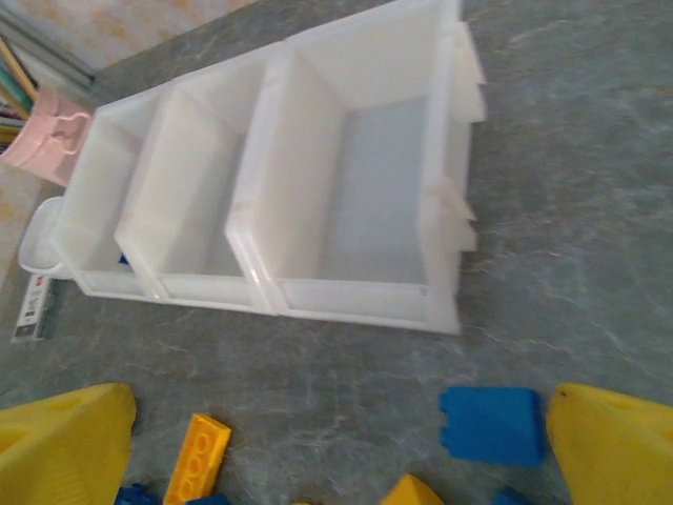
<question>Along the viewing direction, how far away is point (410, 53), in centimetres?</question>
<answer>approx. 25.6 centimetres</answer>
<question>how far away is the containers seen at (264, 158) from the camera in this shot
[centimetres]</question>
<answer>approx. 25.2 centimetres</answer>
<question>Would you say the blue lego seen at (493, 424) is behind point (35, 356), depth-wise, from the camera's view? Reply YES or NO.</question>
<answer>NO</answer>
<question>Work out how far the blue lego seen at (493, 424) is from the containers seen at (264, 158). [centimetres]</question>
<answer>approx. 19.0 centimetres</answer>
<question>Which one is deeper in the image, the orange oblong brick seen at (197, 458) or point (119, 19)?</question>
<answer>point (119, 19)</answer>
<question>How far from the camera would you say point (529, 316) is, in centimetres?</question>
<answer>approx. 22.0 centimetres</answer>
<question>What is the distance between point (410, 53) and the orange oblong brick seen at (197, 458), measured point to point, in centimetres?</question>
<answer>approx. 30.9 centimetres</answer>
